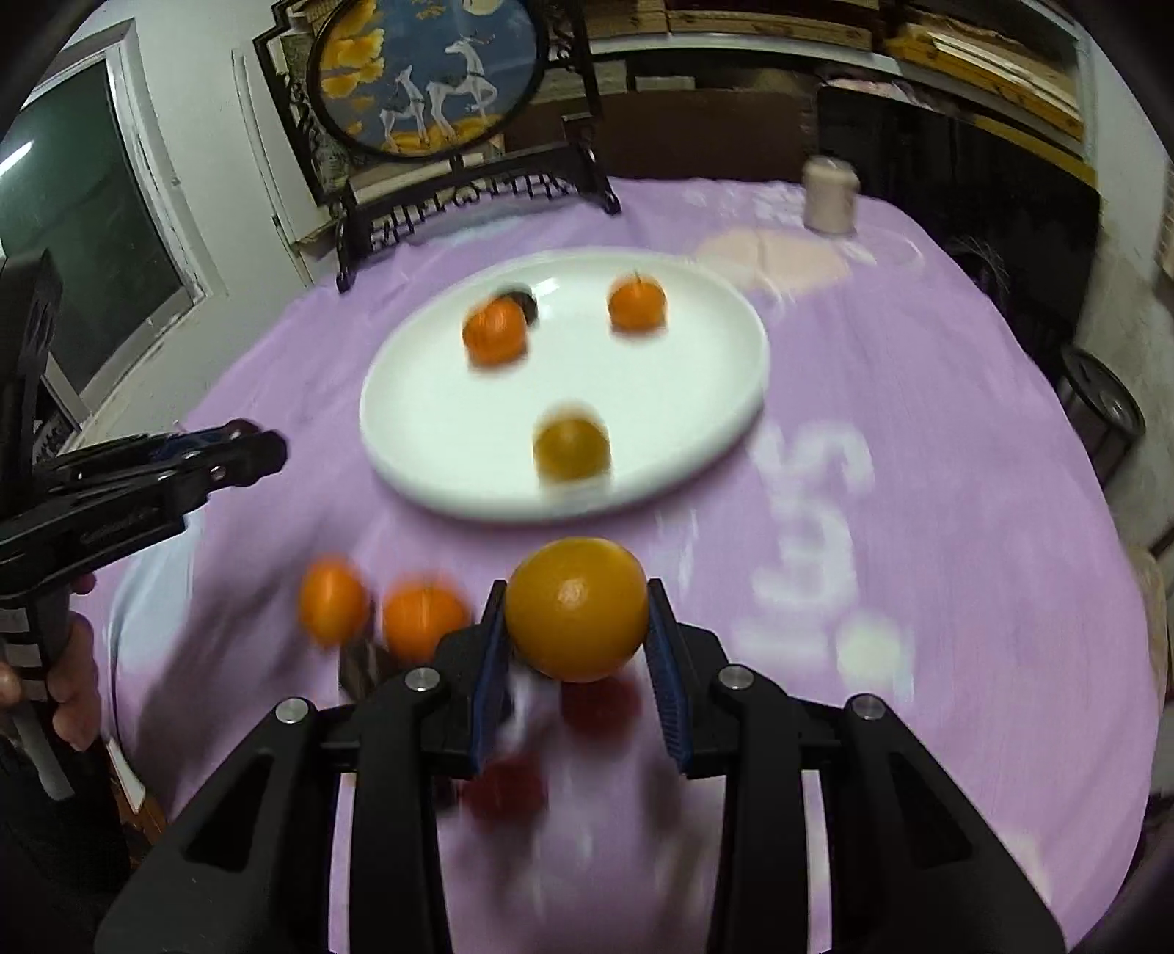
The horizontal direction the yellow-orange orange at (578, 607) must move in the image to reach the pale jar is right.
the pale jar is the destination; in depth from the camera, the yellow-orange orange at (578, 607) goes farther
Looking at the image, the yellow-orange orange at (578, 607) is positioned relative to the pale jar in this vertical direction: down.
